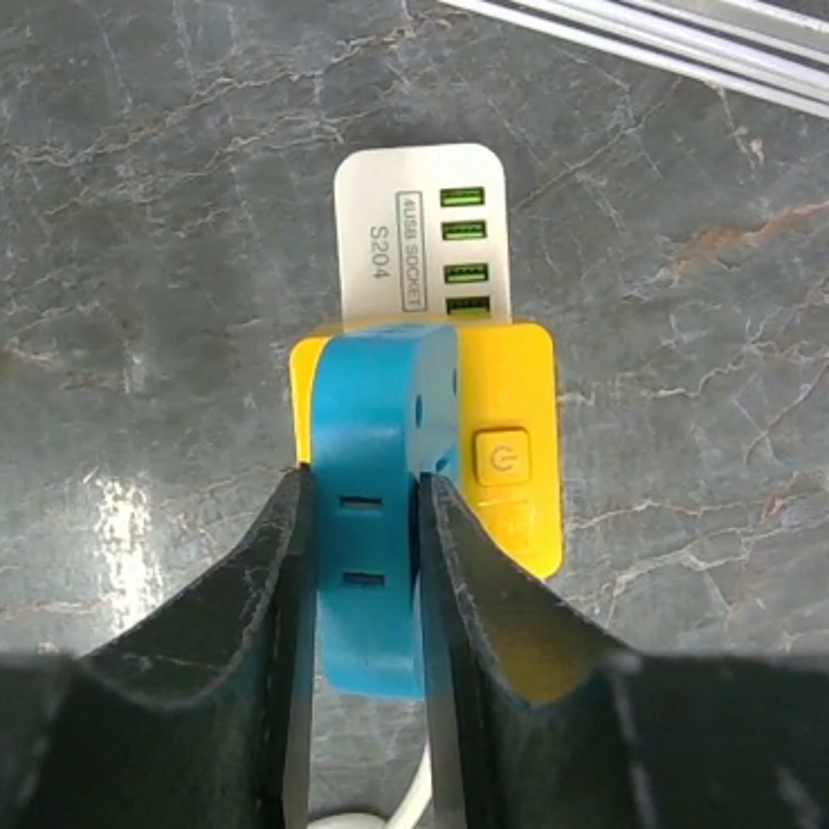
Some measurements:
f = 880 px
If this photo were flipped horizontally, which side of the blue plug located at (378, 389) would the yellow adapter located at (504, 470) appear on, right or left?
Answer: left
To move the view from the blue plug located at (378, 389) over to the yellow adapter located at (504, 470), should the camera pan right or left?
Answer: right
